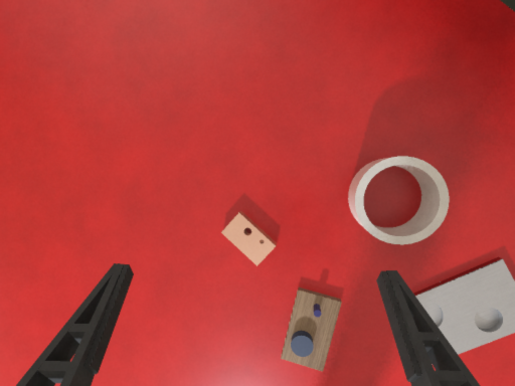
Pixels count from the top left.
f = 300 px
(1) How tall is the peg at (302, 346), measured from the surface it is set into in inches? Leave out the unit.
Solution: 0.5
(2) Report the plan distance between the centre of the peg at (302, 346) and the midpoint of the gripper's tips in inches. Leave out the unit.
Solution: 6.9
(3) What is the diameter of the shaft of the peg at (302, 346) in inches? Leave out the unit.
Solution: 1.1
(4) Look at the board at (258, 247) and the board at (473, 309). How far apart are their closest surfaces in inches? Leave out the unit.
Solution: 6.2
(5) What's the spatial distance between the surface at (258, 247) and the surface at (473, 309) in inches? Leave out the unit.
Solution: 10.3
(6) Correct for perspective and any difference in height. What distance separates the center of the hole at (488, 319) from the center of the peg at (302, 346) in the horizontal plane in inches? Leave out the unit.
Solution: 8.6
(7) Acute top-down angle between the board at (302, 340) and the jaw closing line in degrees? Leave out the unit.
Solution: 79
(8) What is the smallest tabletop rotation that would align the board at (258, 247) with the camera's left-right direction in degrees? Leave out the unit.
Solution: 42
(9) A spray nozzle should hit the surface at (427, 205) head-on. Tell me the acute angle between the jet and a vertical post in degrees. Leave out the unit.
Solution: 90
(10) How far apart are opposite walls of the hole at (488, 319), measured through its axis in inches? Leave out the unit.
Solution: 1.2
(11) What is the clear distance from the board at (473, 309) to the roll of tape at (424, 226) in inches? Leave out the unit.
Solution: 2.9
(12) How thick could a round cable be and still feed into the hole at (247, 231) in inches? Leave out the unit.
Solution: 0.4
